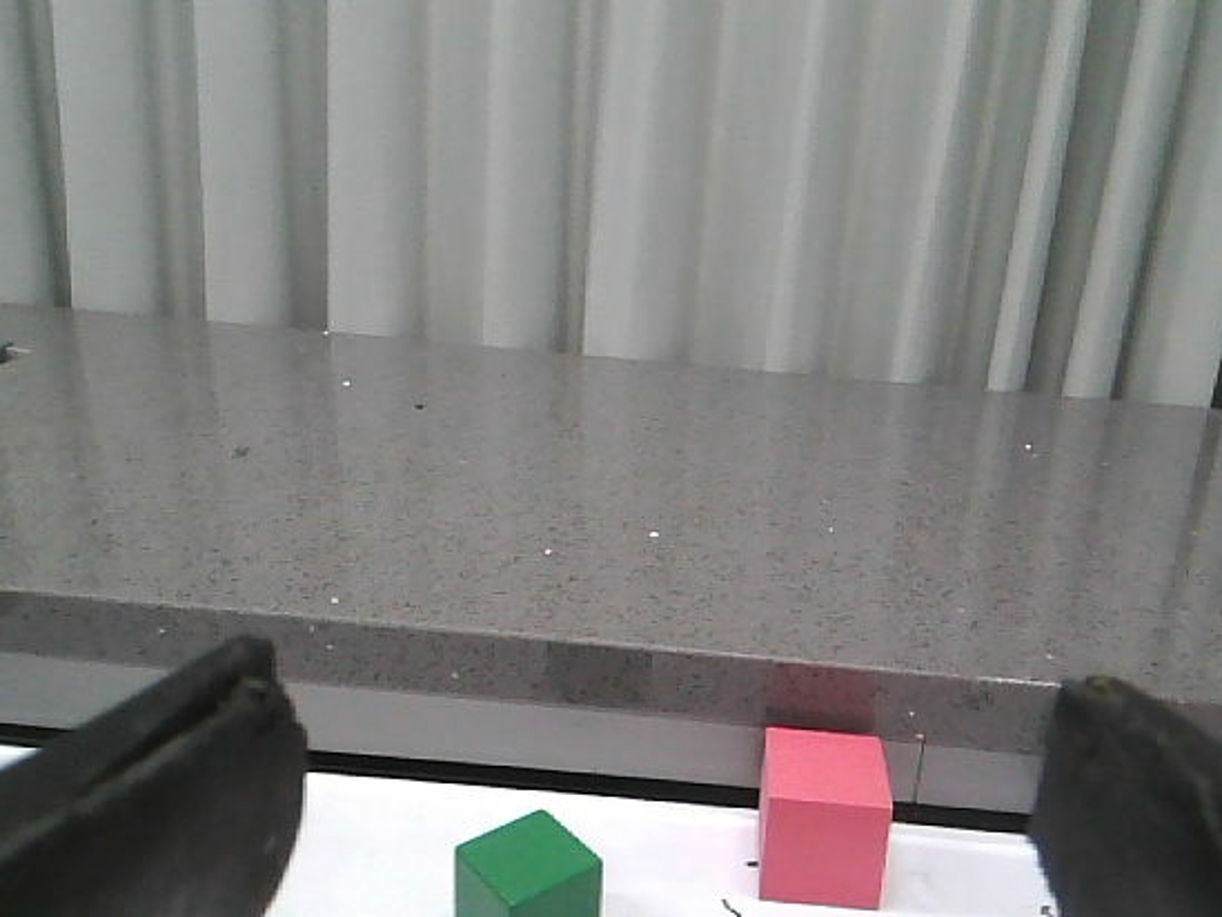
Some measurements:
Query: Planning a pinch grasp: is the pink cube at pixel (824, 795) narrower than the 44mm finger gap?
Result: No
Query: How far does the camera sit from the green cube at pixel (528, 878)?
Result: About 471mm
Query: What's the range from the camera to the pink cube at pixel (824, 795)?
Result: About 523mm
